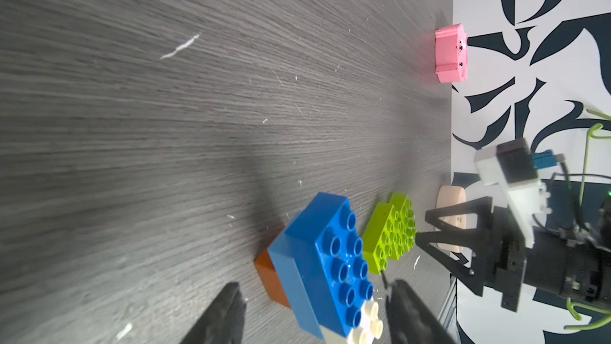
distance left right from fingers to the blue brick at (324, 241) (metres)? 0.006 m right
If the hand keeps moving straight where it points, how far until the fingertips are level with the blue brick at (324, 241) (metres)? 0.031 m
